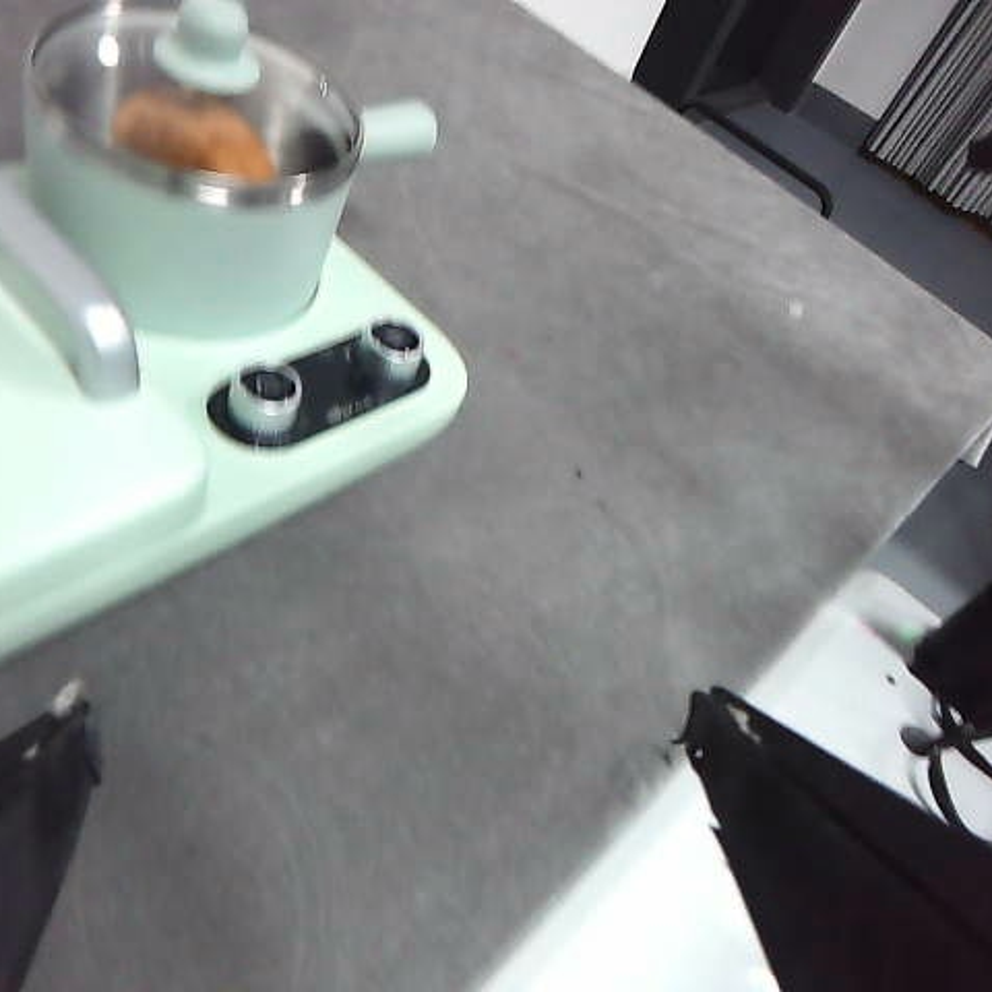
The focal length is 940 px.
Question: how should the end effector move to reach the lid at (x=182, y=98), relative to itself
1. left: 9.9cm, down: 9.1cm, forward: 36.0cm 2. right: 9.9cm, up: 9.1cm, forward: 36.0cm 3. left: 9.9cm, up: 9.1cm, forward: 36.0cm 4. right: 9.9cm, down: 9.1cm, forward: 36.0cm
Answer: 3. left: 9.9cm, up: 9.1cm, forward: 36.0cm

